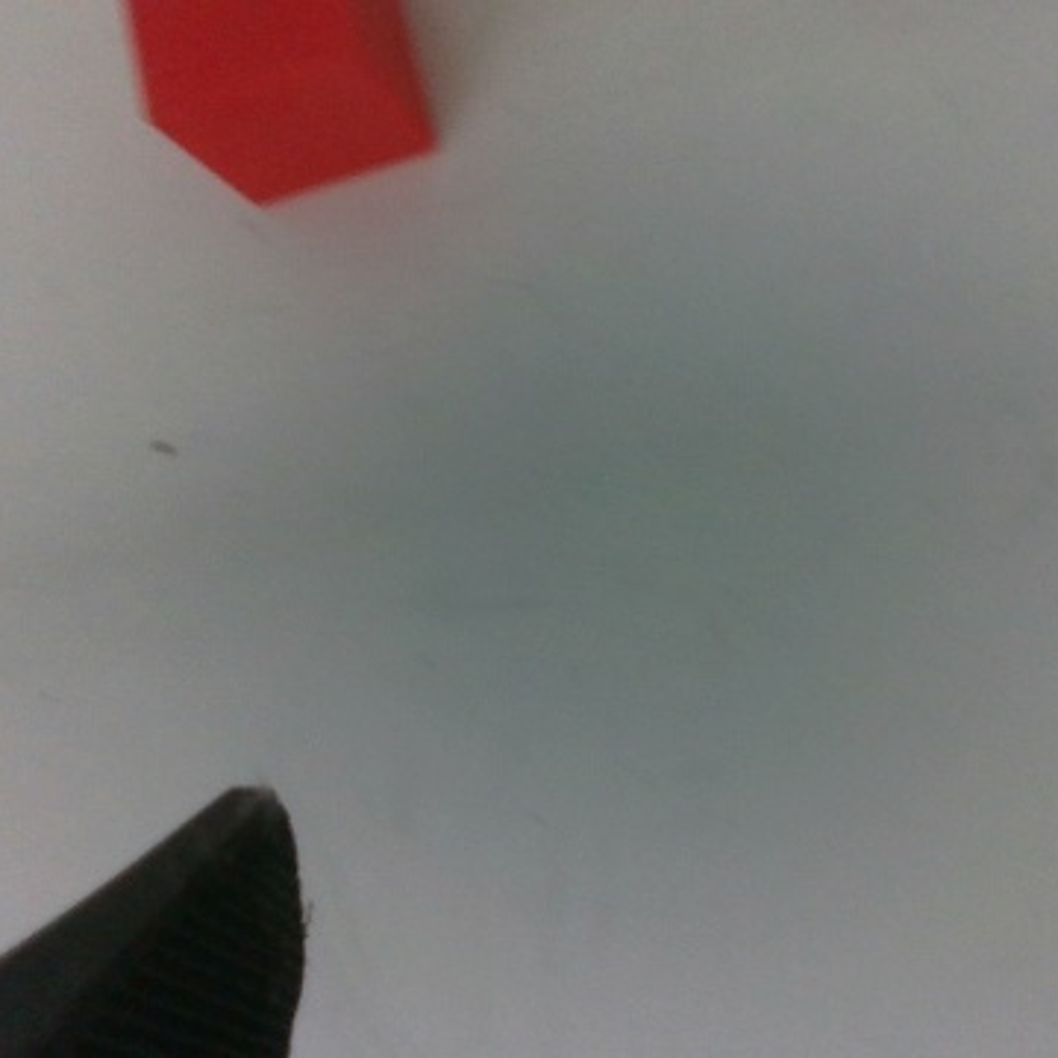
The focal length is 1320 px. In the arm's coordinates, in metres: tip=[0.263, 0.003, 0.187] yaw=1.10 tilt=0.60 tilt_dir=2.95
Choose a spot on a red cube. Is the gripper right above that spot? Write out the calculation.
Red cube: at (277, 86)
Where the gripper would land: (808, 863)
Error right in the image ≈ -0.106 m
Error up in the image ≈ 0.165 m
Image right, in the arm's axes = (cos(yaw), sin(yaw)) = (cos(1.10), sin(1.10)) = (0.454, 0.891)
Image up, in the arm's axes = (-sin(yaw), cos(yaw)) = (-0.891, 0.454)
Move = error right · image right + error up · image up = -0.106 · (0.454, 0.891) + 0.165 · (-0.891, 0.454) = (-0.195, -0.020) m
New position = tip + move = (0.263, 0.003) + (-0.195, -0.020) = (0.068, -0.017) m
Length of the move = √((-0.195)² + (-0.020)²) = 0.196 m
Lined up (within 0.02 m)? 0.196 ≥ 0.02, so no
